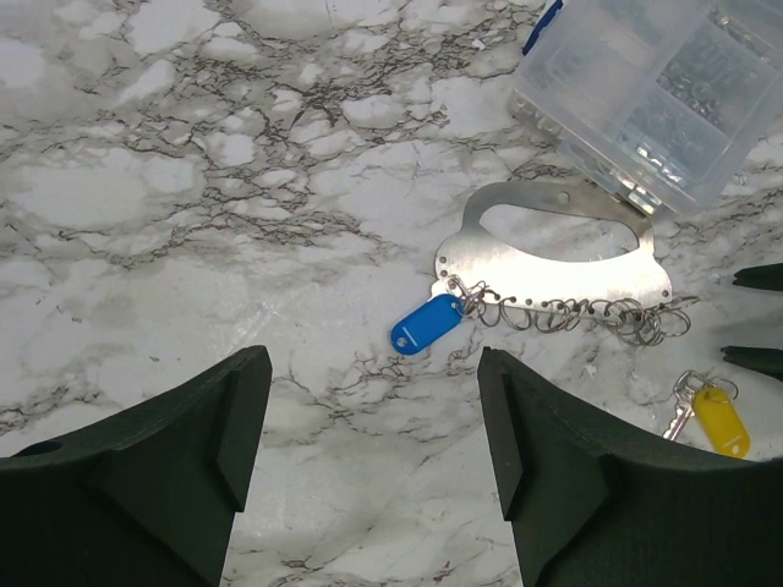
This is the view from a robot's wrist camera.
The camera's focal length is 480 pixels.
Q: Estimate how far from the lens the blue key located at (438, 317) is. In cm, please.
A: 28.9 cm
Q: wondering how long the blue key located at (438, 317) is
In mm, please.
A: 49 mm
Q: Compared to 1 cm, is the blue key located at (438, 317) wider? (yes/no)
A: yes
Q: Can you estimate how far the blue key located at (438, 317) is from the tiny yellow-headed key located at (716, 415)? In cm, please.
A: 18.1 cm
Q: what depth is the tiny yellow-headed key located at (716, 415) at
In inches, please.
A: 11.5 in
